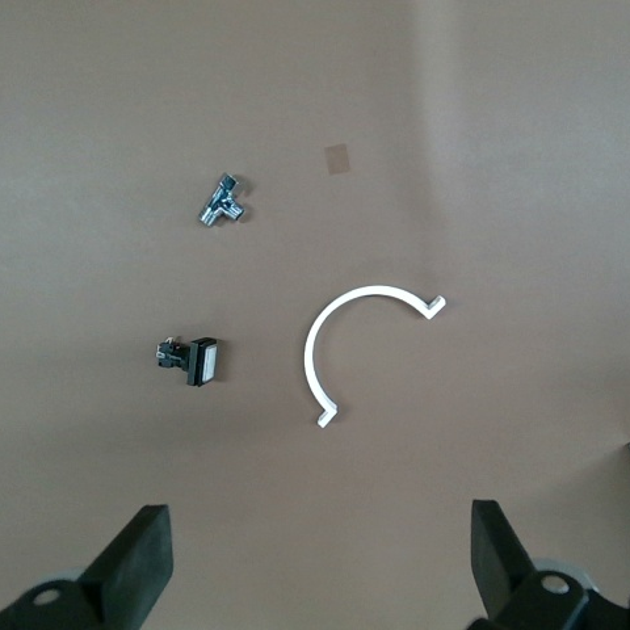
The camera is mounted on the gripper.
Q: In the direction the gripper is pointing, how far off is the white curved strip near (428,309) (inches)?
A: Still 15.8 inches.
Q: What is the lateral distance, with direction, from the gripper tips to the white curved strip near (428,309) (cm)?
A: Approximately 9.0 centimeters to the right.
